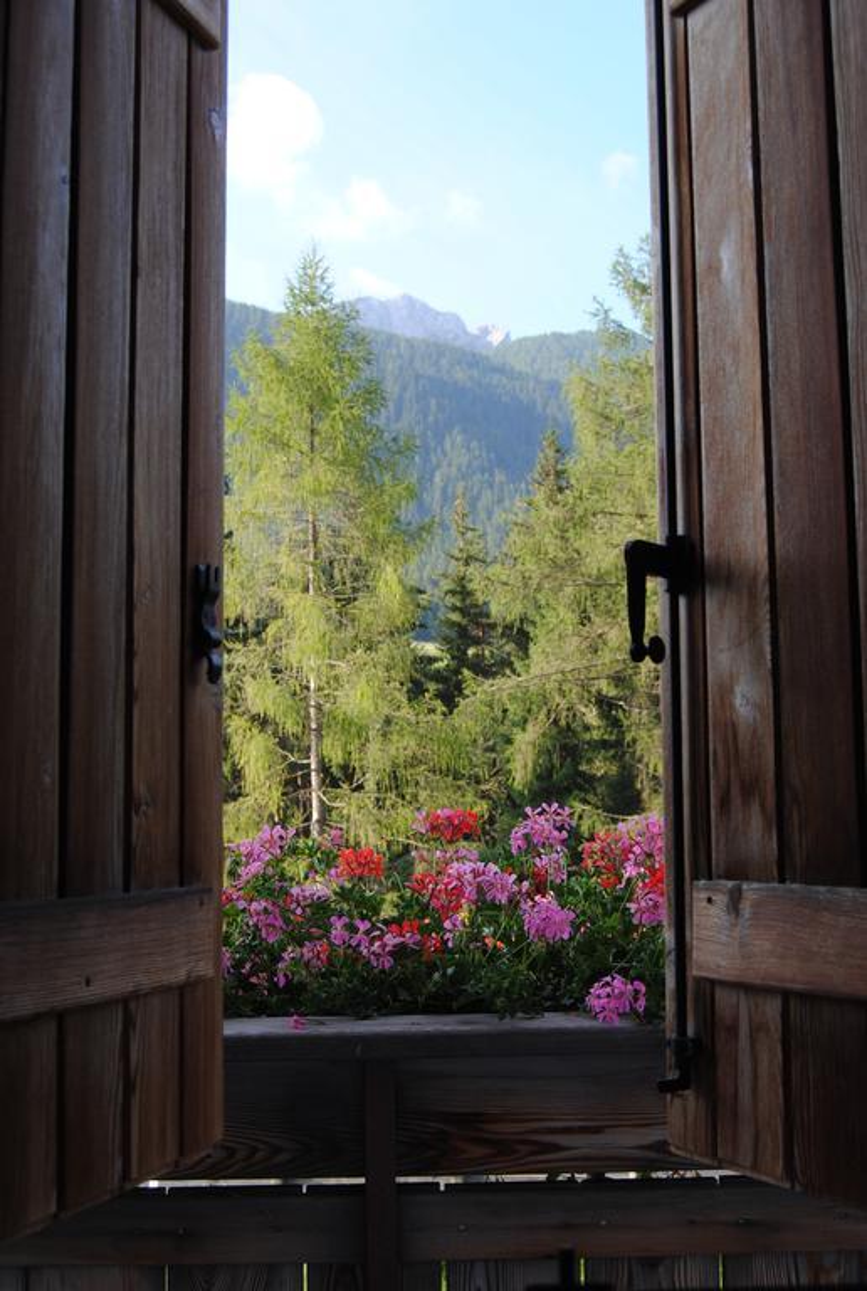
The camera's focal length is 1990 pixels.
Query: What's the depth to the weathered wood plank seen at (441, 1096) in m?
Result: About 3.49 m.
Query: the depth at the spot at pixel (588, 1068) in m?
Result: About 3.50 m.
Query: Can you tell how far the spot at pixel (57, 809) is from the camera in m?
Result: About 3.11 m.
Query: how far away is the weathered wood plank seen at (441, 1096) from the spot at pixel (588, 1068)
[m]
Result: About 0.27 m.
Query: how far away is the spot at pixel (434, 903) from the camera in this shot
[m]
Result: About 3.78 m.
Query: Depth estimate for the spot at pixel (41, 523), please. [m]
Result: About 3.10 m.
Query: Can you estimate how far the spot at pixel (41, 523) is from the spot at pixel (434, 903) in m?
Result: About 1.14 m.
